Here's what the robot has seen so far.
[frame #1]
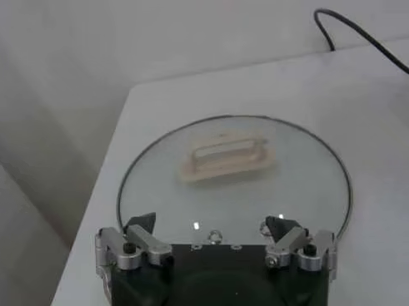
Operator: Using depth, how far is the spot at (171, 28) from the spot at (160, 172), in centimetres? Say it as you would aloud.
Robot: thirty-four centimetres
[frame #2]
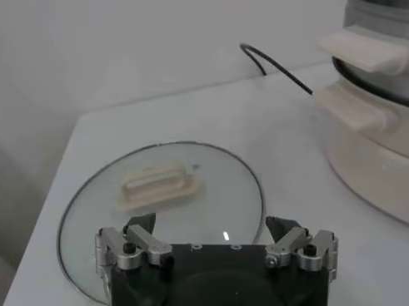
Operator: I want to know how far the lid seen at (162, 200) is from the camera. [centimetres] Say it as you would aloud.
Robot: thirty-five centimetres
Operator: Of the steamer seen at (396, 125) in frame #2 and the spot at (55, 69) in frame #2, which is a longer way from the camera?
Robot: the spot at (55, 69) in frame #2
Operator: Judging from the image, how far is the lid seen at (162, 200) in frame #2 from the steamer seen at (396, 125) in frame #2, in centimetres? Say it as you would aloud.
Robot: twenty-seven centimetres
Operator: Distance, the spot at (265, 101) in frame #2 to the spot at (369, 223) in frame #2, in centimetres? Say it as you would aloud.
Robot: thirty-three centimetres
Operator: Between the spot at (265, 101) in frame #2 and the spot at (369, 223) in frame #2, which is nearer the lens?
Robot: the spot at (369, 223) in frame #2
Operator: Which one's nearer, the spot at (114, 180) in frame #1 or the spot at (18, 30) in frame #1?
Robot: the spot at (114, 180) in frame #1
